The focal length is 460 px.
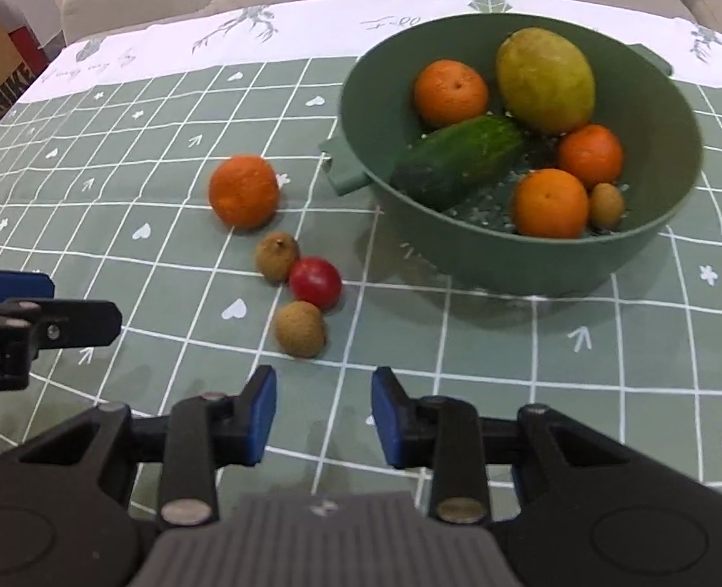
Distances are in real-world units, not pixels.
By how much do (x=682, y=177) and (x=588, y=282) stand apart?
7.5 cm

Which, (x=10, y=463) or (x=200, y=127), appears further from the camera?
(x=200, y=127)

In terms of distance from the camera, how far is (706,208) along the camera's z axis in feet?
0.826

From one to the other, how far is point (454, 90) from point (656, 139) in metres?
0.128

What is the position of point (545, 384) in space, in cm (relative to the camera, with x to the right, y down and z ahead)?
(9.1, 4.5, 21.5)

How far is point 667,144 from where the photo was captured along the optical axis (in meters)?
0.213

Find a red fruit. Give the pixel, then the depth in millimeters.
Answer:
(314, 283), 242 millimeters

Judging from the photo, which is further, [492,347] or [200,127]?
[200,127]

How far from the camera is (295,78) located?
390 millimetres

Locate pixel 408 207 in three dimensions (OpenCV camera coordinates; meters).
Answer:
(0.019, -0.034, 0.184)

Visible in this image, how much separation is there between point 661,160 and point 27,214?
1.642ft

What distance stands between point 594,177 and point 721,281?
106mm

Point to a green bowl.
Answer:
[519, 264]

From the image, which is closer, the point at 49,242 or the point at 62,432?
the point at 62,432

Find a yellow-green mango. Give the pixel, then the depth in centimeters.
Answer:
(544,80), 23.3 centimeters

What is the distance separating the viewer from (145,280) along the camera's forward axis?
0.942 feet

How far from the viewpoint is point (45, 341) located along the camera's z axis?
0.132 m

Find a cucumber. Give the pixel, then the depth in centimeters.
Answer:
[457,158], 19.9 centimeters

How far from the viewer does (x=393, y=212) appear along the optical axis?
203mm

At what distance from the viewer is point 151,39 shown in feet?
1.702

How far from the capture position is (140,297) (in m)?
0.280
